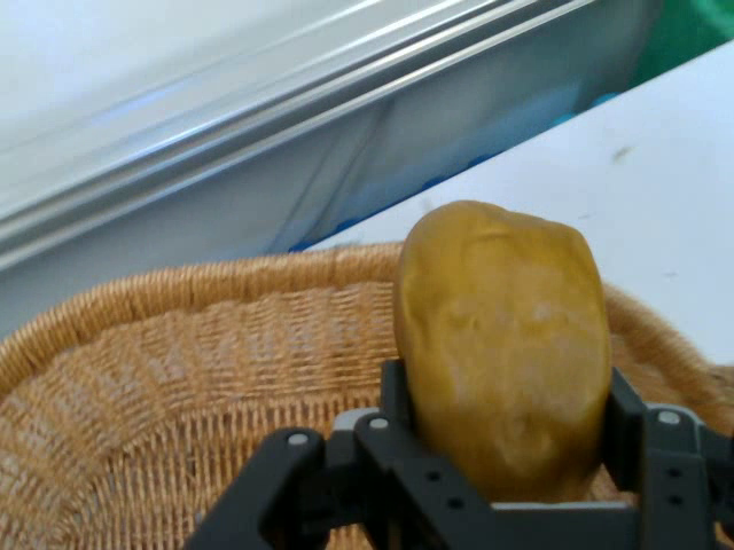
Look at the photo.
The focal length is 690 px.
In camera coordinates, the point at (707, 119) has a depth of 18.3 in.
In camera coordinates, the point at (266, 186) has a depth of 26.4 in.
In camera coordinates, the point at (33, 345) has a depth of 12.2 in.
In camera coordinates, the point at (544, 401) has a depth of 5.8 in.
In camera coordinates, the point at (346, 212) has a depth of 30.9 in.
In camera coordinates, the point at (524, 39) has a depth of 25.2 in.
